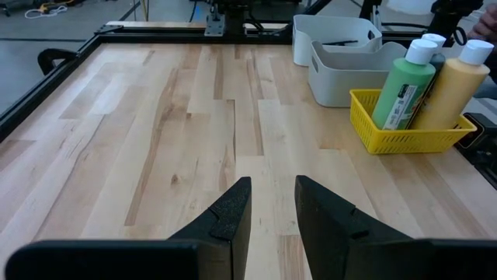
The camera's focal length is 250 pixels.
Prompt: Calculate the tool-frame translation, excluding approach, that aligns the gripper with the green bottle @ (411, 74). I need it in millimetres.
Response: right: 186 millimetres, up: 30 millimetres

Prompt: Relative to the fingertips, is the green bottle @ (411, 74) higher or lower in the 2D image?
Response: higher

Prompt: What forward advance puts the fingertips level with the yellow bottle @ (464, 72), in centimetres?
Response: approx. 22.7 centimetres

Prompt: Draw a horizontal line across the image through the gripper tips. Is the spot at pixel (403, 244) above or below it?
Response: below

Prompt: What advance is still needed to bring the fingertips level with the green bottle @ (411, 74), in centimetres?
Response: approx. 22.0 centimetres

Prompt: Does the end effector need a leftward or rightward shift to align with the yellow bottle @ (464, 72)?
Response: right

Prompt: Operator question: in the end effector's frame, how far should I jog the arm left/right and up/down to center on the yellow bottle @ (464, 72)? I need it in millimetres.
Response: right: 256 millimetres, up: 31 millimetres

